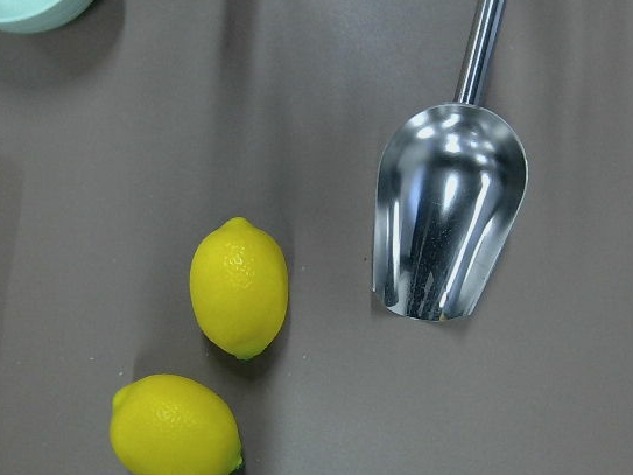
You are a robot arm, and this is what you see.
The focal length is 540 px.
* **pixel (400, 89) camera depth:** 15.9 inches.
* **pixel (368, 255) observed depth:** 15.5 inches.
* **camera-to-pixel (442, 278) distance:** 14.4 inches.
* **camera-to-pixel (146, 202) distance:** 15.9 inches.
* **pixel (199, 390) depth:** 13.9 inches.
